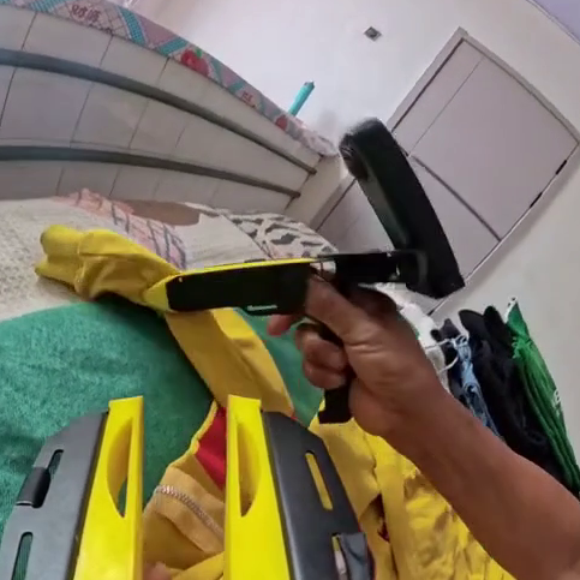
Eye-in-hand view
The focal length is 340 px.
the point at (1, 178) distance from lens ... 30.4 inches
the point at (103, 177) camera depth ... 46.0 inches
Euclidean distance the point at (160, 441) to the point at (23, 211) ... 15.8 inches
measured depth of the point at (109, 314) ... 11.4 inches
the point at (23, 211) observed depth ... 15.2 inches
